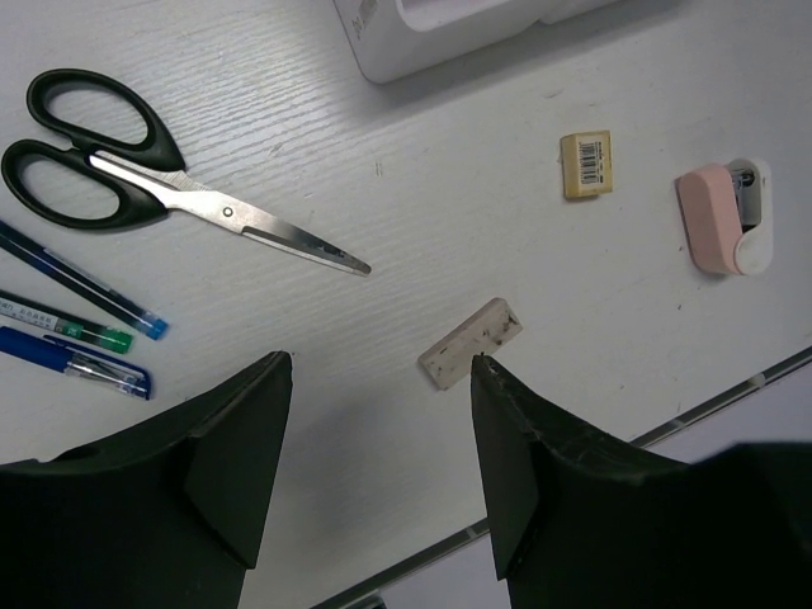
Q1. how wide would u say the beige eraser near x=585, y=151 is
A1. 2.5 centimetres

Q2. which one is more distant the beige eraser near x=585, y=151 or the blue pen near x=74, y=360
A2. The beige eraser

